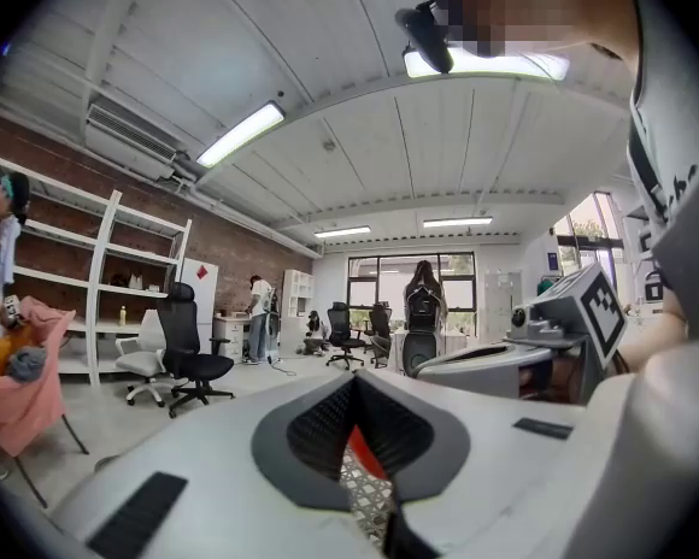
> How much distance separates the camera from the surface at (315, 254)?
4.34 meters
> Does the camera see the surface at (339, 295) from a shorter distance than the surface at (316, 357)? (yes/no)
no
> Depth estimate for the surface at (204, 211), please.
2.20 meters
